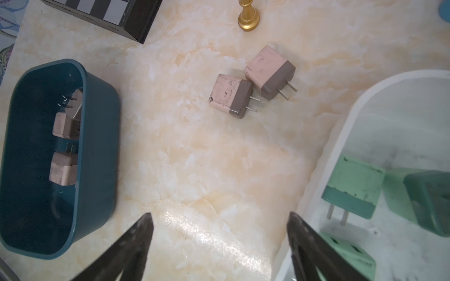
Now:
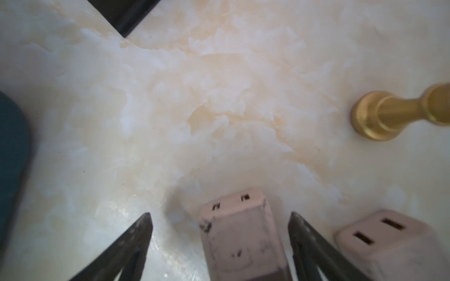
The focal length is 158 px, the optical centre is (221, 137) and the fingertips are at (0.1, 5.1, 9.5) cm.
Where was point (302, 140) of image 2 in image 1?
[222, 46]
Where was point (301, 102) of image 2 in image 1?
[218, 31]
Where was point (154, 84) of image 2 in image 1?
[158, 55]
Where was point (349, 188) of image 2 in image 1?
[248, 56]
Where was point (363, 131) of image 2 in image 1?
[244, 28]
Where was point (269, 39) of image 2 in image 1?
[198, 14]
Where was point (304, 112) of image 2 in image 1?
[220, 34]
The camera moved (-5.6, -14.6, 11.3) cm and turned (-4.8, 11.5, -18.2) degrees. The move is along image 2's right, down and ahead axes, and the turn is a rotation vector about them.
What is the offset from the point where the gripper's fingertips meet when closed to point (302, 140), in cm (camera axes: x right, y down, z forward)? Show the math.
Match in image 1: (222, 46)
Lens distortion: small, but non-square pixels can throw off triangulation
Depth by eye ≈ 10.8 cm
Right of the camera = (x - centre x) × depth / focal length = (302 - 221) × 10.8 / 158 = 5.5 cm
Down from the camera = (y - centre y) × depth / focal length = (140 - 137) × 10.8 / 158 = 0.2 cm
Offset = (right, down, depth) - fingertips = (5.5, 0.2, 10.8) - (0.1, 5.1, 9.5) = (5.4, -4.9, 1.3) cm
Between the fingers? no
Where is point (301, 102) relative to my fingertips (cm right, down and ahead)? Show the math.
Match in image 1: (218, 31)
Lens distortion: small, but non-square pixels can throw off triangulation
Depth by eye ≈ 11.0 cm
Right of the camera = (x - centre x) × depth / focal length = (301 - 221) × 11.0 / 158 = 5.6 cm
Down from the camera = (y - centre y) × depth / focal length = (102 - 137) × 11.0 / 158 = -2.4 cm
Offset = (right, down, depth) - fingertips = (5.6, -2.4, 11.0) - (0.1, 5.1, 9.5) = (5.5, -7.5, 1.5) cm
Between the fingers? no
